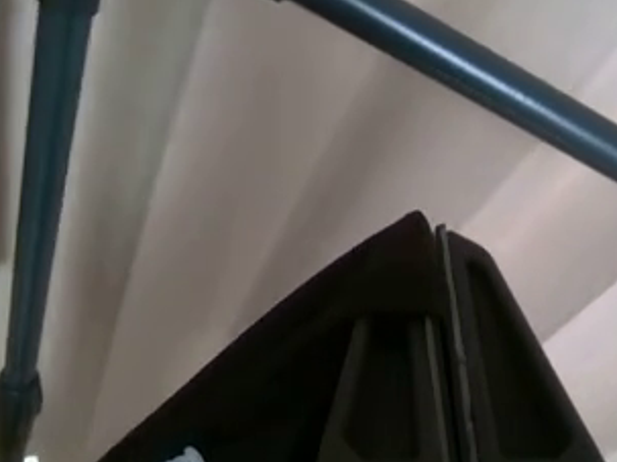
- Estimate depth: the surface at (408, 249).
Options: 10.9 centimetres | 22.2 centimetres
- 10.9 centimetres
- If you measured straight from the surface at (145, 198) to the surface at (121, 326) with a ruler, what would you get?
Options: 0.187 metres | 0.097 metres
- 0.187 metres
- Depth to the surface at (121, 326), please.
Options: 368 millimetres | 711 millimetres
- 711 millimetres
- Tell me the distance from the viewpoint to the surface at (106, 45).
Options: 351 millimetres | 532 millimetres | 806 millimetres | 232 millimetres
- 532 millimetres
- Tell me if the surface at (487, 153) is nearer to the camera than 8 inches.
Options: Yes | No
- No
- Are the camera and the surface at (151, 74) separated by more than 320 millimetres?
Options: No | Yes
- Yes
